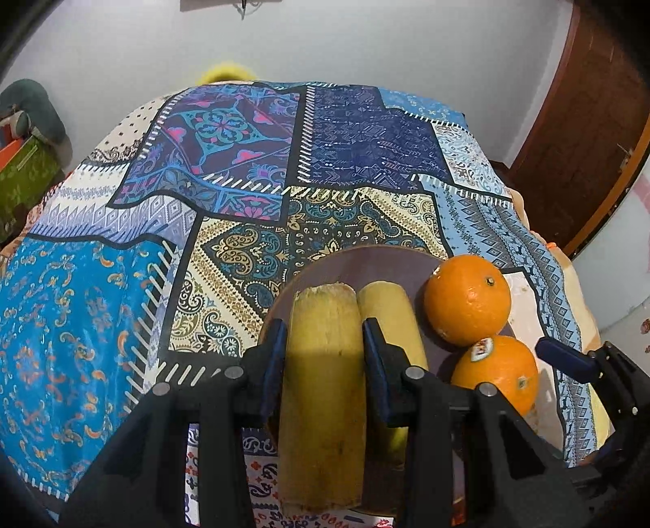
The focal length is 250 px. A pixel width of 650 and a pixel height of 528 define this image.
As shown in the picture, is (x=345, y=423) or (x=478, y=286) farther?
(x=478, y=286)

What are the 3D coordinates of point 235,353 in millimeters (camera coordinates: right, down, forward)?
(-55, 55, 137)

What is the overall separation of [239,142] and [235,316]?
8.16 inches

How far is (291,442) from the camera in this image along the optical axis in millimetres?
82

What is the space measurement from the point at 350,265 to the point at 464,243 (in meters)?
0.139

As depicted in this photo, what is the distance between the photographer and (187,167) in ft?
0.656

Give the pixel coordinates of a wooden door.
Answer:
(588, 142)

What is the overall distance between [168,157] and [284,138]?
0.472 feet

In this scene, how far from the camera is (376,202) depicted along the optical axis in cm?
24.0

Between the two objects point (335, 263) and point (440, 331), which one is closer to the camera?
point (440, 331)

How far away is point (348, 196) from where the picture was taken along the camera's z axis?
24.5cm

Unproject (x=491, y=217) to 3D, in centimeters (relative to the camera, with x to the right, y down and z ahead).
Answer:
(22.2, -6.0, 27.8)

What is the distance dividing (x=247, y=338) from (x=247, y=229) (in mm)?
95

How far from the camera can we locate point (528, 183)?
1413 mm

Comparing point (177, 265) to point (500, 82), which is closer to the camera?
point (177, 265)

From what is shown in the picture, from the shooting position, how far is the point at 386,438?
0.091 m

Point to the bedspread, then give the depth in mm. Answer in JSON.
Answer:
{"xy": [243, 162], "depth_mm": 244}

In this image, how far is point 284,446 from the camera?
3.29 inches

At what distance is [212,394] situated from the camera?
64 millimetres
